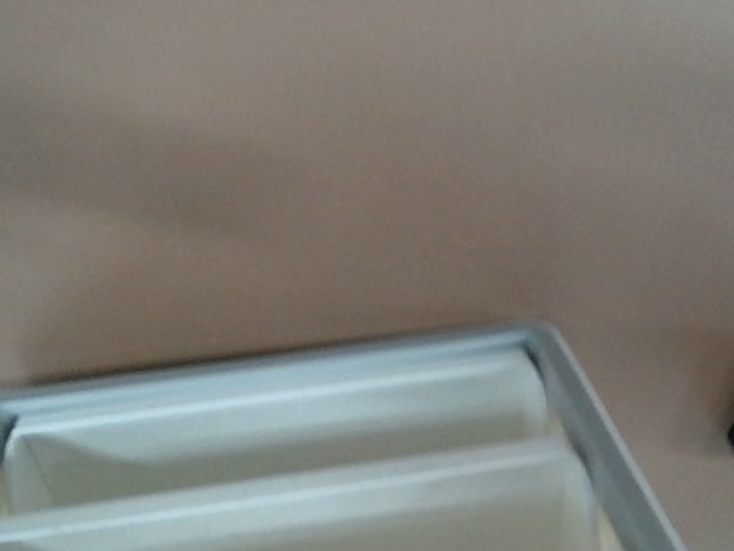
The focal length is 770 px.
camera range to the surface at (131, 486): 39.1 centimetres
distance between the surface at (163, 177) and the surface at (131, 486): 16.1 centimetres
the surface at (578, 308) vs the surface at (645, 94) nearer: the surface at (645, 94)
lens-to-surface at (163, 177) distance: 34.1 centimetres
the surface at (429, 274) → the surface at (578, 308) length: 8.1 centimetres
